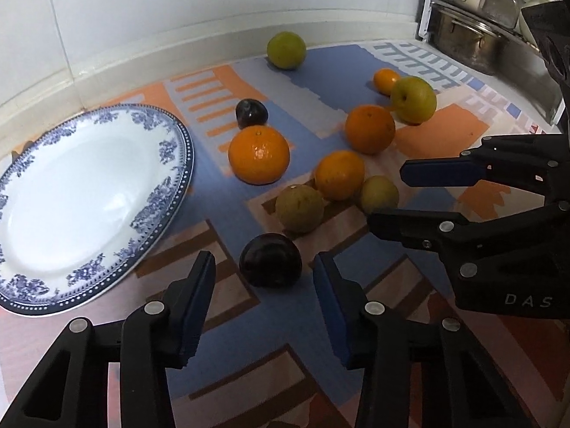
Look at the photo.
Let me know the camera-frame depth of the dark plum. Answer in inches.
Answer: Seen from the camera, the dark plum lies at a depth of 4.7 inches.
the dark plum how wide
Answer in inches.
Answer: Width-wise, the dark plum comes in at 1.2 inches.
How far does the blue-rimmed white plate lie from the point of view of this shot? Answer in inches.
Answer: The estimated depth of the blue-rimmed white plate from the camera is 6.7 inches.
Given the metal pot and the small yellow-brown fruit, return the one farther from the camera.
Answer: Between the metal pot and the small yellow-brown fruit, the more distant from the lens is the metal pot.
